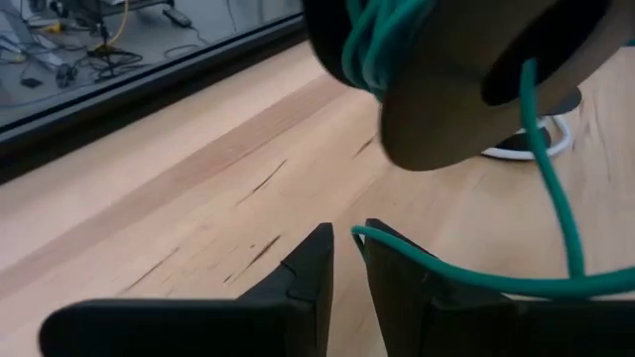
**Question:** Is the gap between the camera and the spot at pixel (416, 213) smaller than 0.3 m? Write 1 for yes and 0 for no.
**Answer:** 1

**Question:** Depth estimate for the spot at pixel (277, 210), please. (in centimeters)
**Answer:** Roughly 15.2 cm from the viewpoint.

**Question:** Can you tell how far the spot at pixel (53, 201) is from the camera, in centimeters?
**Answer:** The camera is 15.0 cm from the spot at pixel (53, 201).

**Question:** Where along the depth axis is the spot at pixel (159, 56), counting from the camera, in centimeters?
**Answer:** It's about 191.8 cm away.

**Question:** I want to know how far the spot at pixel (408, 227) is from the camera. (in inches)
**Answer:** I'd estimate 5.9 in.

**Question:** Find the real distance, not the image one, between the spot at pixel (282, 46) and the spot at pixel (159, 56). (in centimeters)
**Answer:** About 199.5 cm, straight-line.

